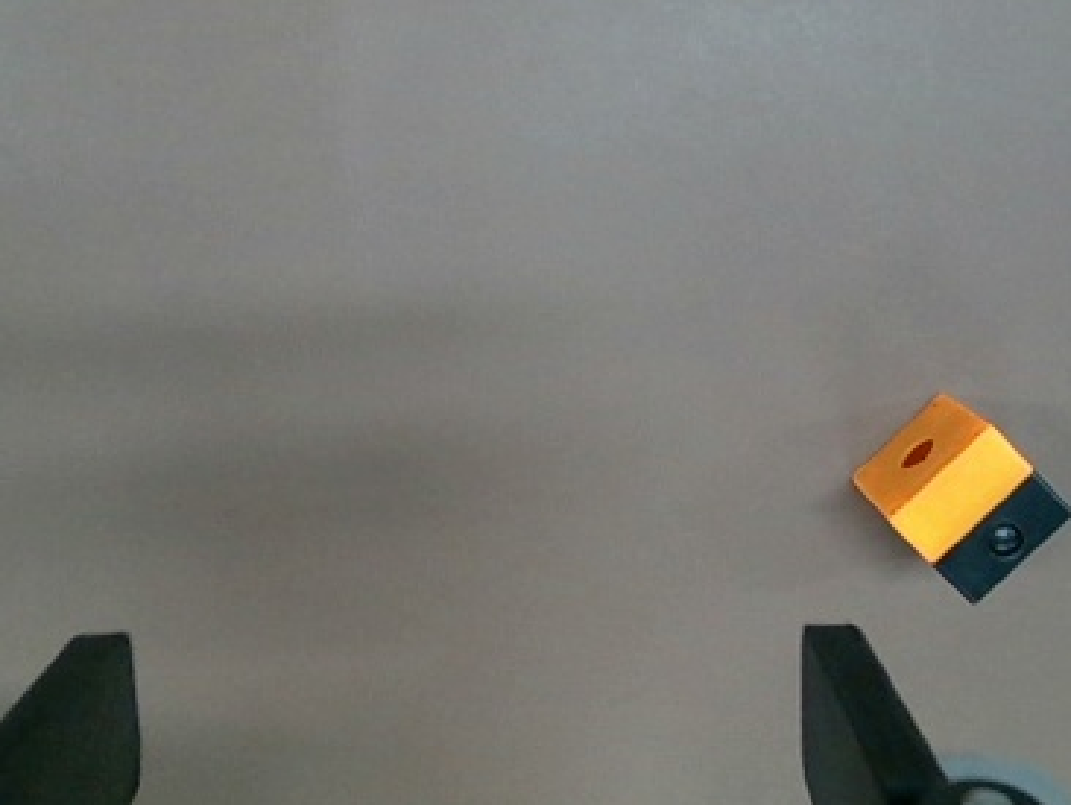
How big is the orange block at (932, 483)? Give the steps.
Physical size ≈ 7.1 cm
Edge pixels: (892, 522), (994, 425)
Size in the image = sqrt((994 - 892)^2 + (522 - 425)^2) = 141 px
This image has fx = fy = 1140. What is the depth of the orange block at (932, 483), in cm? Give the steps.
Depth = focal length * physical size / size in the image = 1140 * 7.1 / 141 = 57.4 cm
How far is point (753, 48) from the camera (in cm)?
62.2
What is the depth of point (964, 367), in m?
0.639
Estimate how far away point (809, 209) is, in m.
0.631
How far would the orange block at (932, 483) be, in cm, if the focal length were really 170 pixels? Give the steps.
Depth = focal length * physical size / size in the image = 170 * 7.1 / 141 = 8.6 cm
